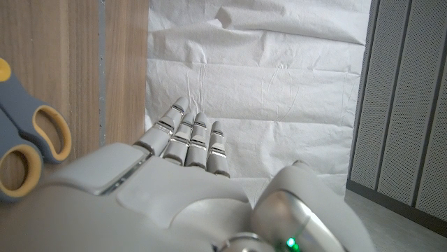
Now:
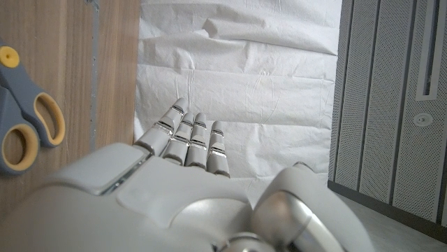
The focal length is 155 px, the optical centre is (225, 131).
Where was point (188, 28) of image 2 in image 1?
[200, 18]
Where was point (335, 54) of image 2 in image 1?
[363, 43]
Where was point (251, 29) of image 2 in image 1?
[269, 17]
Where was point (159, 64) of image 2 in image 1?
[170, 58]
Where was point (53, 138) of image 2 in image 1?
[58, 153]
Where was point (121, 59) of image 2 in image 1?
[131, 55]
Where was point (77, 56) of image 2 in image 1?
[82, 57]
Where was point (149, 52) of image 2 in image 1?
[159, 46]
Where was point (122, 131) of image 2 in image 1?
[133, 131]
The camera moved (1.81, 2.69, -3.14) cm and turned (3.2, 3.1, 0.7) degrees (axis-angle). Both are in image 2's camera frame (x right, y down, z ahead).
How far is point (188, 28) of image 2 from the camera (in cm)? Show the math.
Same point in image 1: (200, 18)
Lens distortion: small, but non-square pixels can throw off triangulation
Estimated depth ≈ 57.7 cm
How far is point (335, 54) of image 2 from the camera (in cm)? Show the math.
Same point in image 1: (363, 43)
Lens distortion: small, but non-square pixels can throw off triangulation
Estimated depth ≈ 73.0 cm
